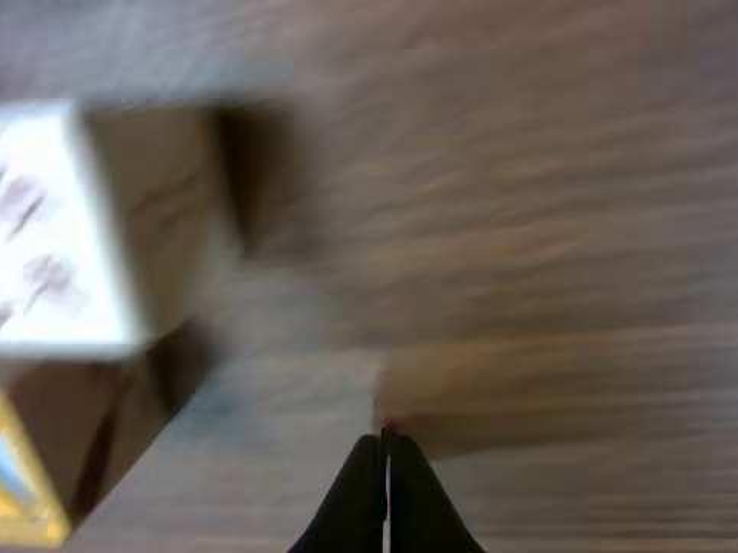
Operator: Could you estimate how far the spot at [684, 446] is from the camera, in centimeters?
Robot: 8.6 centimeters.
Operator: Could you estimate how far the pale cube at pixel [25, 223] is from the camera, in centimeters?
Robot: 6.0 centimeters.
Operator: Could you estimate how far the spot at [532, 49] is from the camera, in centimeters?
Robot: 6.8 centimeters.
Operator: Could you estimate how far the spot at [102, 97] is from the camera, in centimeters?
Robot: 8.4 centimeters.
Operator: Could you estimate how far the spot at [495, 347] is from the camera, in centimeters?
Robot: 8.6 centimeters.
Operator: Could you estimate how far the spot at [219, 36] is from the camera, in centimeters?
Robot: 7.6 centimeters.
